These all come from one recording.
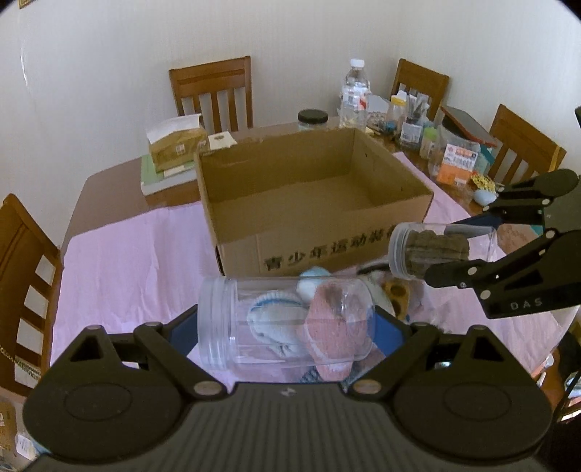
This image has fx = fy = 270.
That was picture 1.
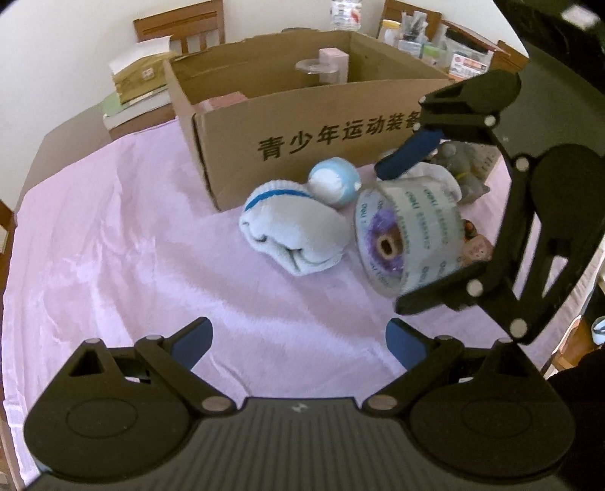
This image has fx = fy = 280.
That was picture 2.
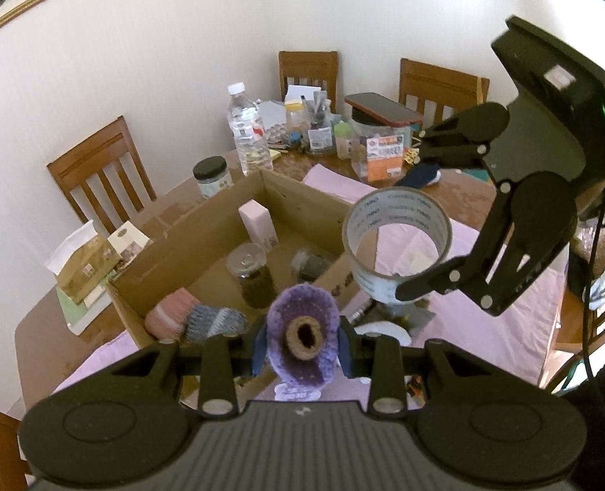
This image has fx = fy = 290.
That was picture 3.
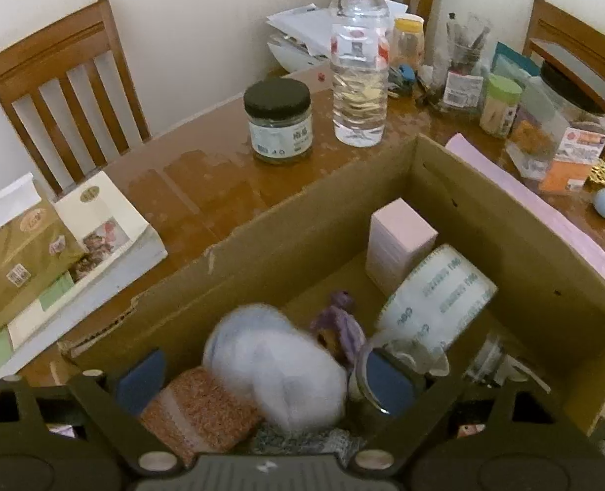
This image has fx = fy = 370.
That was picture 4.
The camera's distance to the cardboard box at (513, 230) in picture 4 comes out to 9 inches.
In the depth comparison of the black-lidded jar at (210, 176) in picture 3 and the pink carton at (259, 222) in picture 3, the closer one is the pink carton.
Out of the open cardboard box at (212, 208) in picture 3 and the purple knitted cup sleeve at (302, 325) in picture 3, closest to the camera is the purple knitted cup sleeve.
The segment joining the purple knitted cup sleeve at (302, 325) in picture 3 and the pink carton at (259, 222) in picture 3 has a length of 12 inches.
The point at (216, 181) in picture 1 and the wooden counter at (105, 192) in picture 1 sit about 13 inches from each other.
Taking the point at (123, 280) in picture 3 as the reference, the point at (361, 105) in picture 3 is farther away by 5 inches.
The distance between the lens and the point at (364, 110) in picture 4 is 15 inches.
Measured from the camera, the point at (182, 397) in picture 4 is 9 inches away.
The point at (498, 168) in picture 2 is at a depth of 13 inches.
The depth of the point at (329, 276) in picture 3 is 12 inches.
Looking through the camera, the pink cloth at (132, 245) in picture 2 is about 9 inches away.
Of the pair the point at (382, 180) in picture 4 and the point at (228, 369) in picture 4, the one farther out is the point at (382, 180) in picture 4.
